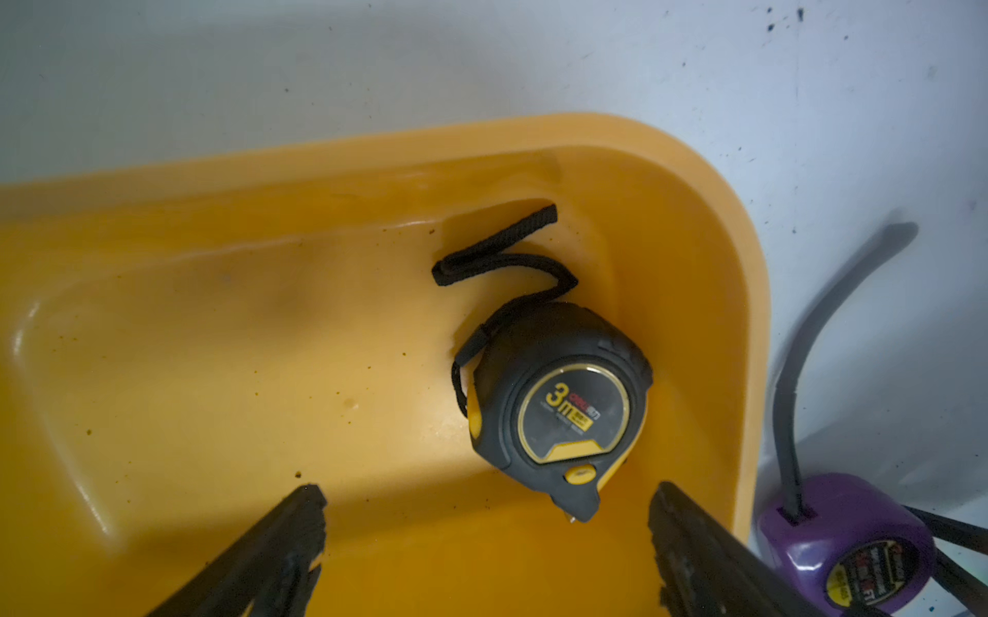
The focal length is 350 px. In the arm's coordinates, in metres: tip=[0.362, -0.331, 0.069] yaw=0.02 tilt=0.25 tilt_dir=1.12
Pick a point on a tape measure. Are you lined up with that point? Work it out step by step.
Tape measure: at (561, 412)
Going straight down, the gripper lands at: (480, 443)
Offset right in the picture ≈ 0.027 m
Offset up in the picture ≈ 0.011 m
Picture right, in the arm's axes = (cos(yaw), sin(yaw)) = (cos(0.02), sin(0.02)) = (1.000, 0.020)
Picture up, in the arm's axes = (-sin(yaw), cos(yaw)) = (-0.020, 1.000)
Move = offset right × picture right + offset up × picture up = 0.027 × (1.000, 0.020) + 0.011 × (-0.020, 1.000) = (0.027, 0.012) m
Target = tip + move = (0.362, -0.331) + (0.027, 0.012) = (0.389, -0.319) m
Length of the move = √(0.027² + 0.012²) = 0.030 m
Lined up (within 0.02 m)? 0.030 ≥ 0.02, so no
